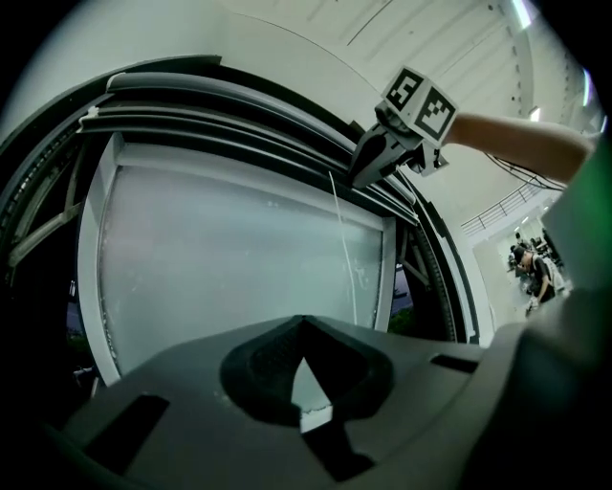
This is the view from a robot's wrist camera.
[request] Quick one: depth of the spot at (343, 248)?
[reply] It's 39 centimeters away.
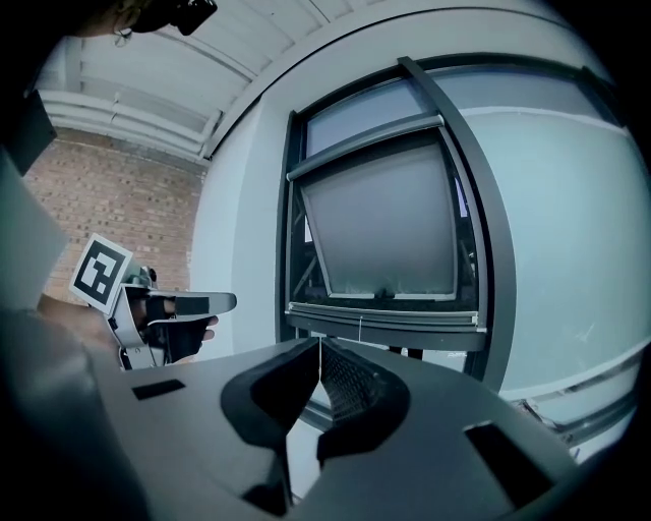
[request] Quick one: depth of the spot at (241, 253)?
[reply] It's 65 centimeters away.
